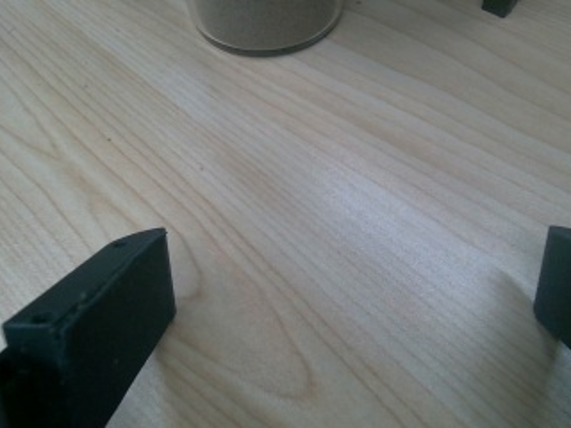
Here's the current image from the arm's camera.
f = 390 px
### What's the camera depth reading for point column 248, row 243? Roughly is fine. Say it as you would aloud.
eight centimetres

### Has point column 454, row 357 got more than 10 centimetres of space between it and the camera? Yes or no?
no

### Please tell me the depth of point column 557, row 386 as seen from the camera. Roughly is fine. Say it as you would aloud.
six centimetres

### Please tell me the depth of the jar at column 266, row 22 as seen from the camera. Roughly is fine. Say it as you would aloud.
nine centimetres

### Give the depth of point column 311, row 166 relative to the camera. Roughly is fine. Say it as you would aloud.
nine centimetres

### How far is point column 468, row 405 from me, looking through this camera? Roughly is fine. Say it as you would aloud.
six centimetres

